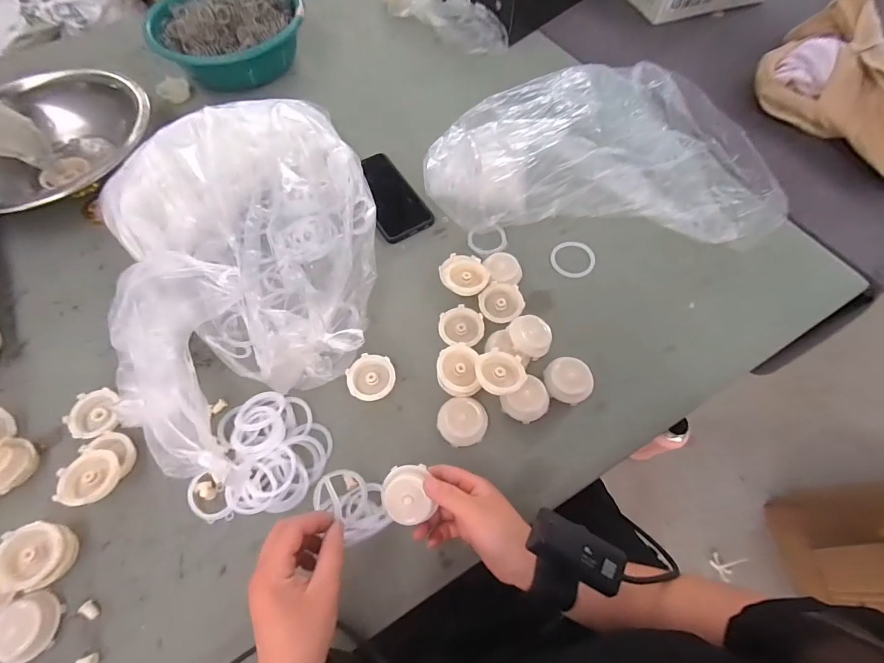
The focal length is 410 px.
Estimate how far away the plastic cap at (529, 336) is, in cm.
47.6
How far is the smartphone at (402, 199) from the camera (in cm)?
59.6
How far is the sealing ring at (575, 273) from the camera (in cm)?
54.8
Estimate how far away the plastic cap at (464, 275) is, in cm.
51.2
